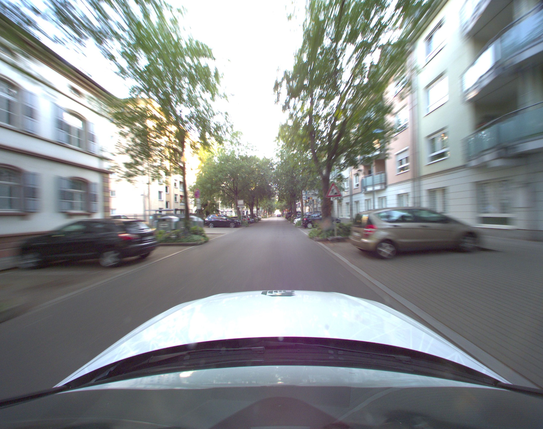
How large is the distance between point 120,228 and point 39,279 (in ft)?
7.11

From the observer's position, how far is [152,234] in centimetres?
759

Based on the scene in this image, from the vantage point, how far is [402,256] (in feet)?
21.1

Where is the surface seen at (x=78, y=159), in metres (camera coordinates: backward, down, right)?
(-11.48, -3.01, -11.14)

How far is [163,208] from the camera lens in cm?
3465

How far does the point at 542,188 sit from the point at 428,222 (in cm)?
419

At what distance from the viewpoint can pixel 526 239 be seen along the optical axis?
6998 millimetres

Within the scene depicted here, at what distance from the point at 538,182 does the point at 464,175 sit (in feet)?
9.13

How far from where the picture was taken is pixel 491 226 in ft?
27.7

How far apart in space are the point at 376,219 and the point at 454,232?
7.59 feet

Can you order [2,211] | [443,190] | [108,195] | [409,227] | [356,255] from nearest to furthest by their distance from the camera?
[409,227], [356,255], [2,211], [443,190], [108,195]

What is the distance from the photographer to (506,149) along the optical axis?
7222 mm

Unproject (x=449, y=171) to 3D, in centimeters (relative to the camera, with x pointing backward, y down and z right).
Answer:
(-1031, -208, 882)

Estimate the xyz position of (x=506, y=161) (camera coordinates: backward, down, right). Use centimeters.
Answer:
(-727, -183, 826)

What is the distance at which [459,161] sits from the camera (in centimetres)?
976

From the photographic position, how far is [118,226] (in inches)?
268

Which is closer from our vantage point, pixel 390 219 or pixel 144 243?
pixel 390 219

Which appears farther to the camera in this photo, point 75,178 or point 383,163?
point 383,163

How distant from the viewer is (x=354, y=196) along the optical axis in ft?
76.5

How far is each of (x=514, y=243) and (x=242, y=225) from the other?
80.5 feet

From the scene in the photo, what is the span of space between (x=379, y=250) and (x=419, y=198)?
8487 millimetres

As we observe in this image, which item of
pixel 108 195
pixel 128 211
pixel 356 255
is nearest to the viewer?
pixel 356 255

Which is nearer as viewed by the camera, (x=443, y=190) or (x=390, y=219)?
(x=390, y=219)
